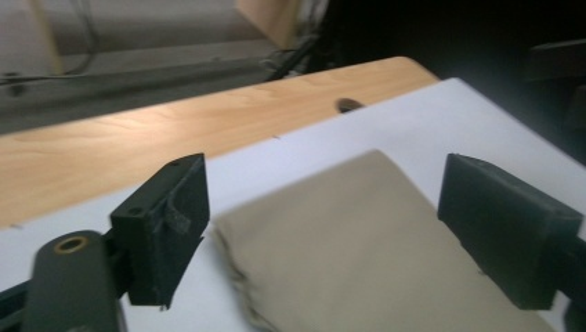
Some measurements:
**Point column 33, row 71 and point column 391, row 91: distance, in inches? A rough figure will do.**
57

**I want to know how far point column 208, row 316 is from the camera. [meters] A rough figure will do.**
0.18

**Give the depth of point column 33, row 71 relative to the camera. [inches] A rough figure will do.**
48

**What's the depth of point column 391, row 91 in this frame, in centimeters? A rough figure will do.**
47

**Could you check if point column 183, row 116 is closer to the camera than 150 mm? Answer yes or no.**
no

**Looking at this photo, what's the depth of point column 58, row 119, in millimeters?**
1098

